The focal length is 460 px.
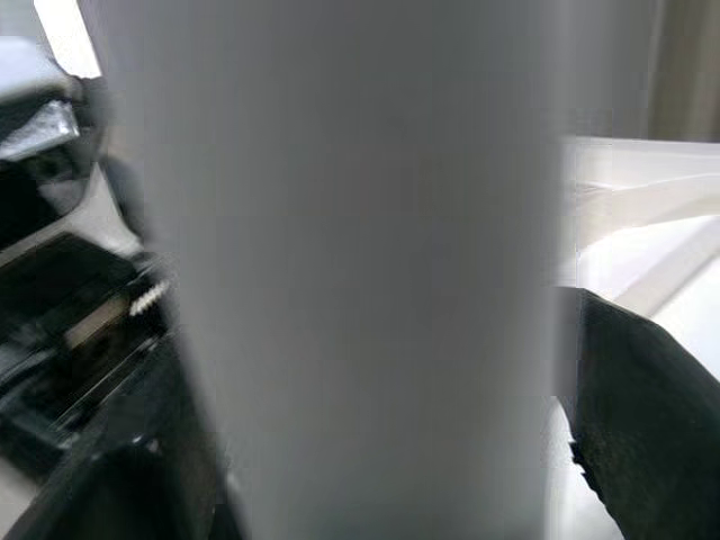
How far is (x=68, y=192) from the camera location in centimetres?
10.6

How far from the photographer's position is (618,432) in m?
0.07

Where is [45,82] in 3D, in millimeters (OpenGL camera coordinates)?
(-63, 36, -91)

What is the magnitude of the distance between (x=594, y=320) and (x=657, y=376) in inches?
0.55

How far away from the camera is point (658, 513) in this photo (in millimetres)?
61

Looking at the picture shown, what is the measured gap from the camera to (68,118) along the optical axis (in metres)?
0.09

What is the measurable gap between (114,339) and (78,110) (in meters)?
0.06

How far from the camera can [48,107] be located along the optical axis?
0.09 metres

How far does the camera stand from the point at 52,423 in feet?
0.32

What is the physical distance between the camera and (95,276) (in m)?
0.11

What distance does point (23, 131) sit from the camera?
8.8 cm

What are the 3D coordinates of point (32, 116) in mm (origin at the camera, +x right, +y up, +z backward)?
(-64, 29, -89)

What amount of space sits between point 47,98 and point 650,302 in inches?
11.00

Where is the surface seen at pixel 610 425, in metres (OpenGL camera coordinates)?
(0.039, -0.025, -0.070)

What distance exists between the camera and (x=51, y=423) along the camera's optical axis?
9.8 cm
